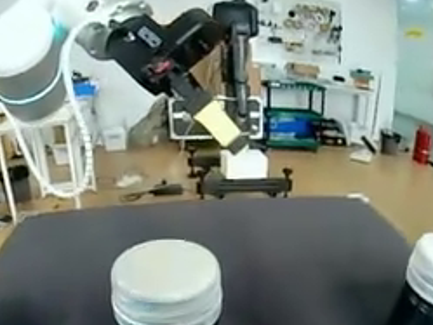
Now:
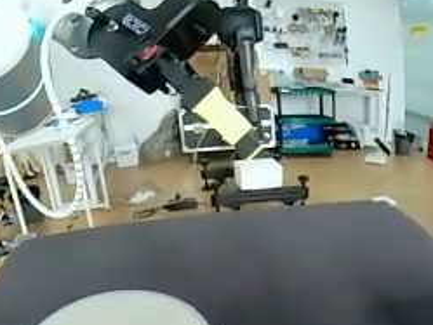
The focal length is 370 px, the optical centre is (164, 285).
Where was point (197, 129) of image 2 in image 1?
[186, 117]
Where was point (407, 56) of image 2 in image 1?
[400, 59]
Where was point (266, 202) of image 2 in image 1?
[250, 192]
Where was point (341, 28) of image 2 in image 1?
[337, 27]
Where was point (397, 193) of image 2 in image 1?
[373, 191]
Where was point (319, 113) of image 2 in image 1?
[307, 108]
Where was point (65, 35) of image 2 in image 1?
[86, 39]
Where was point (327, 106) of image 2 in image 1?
[317, 102]
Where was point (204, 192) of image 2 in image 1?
[190, 179]
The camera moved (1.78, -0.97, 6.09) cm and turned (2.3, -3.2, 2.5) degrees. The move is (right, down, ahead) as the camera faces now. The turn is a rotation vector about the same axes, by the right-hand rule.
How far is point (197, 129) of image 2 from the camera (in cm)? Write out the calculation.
In image 1: (186, 117)
Lens distortion: too large to triangulate
Depth by eye ≈ 323.3 cm
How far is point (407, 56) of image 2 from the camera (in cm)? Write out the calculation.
In image 1: (400, 59)
Lens distortion: too large to triangulate
Depth by eye ≈ 322.8 cm
